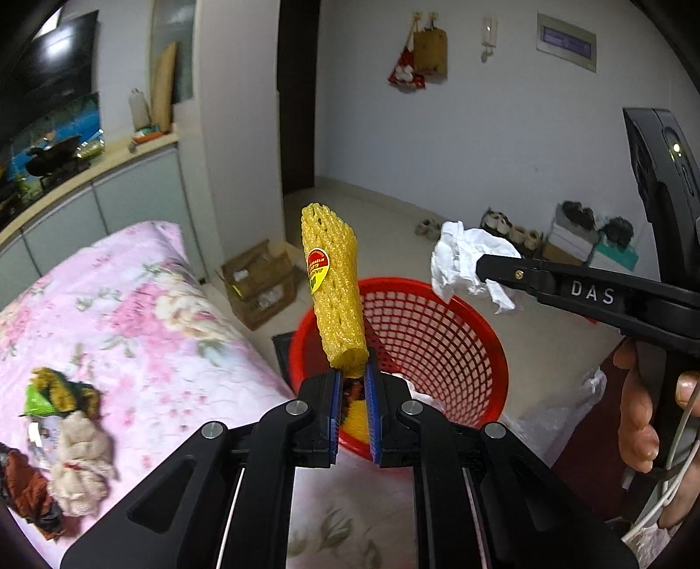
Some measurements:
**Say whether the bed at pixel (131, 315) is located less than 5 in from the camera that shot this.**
no

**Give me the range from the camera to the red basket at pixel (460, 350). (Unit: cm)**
around 29.6 cm

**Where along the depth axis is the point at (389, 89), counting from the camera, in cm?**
around 147.4 cm

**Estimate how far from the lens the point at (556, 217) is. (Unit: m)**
around 1.159 m

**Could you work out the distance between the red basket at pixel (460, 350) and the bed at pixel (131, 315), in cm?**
around 36.9 cm

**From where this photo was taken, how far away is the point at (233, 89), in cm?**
around 63.9 cm

